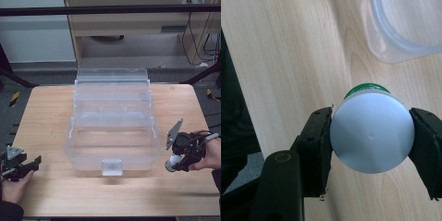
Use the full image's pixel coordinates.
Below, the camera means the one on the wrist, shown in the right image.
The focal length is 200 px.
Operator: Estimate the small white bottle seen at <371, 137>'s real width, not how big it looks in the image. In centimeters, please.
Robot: 3.8 cm.
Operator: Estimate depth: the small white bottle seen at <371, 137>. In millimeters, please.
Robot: 89 mm.
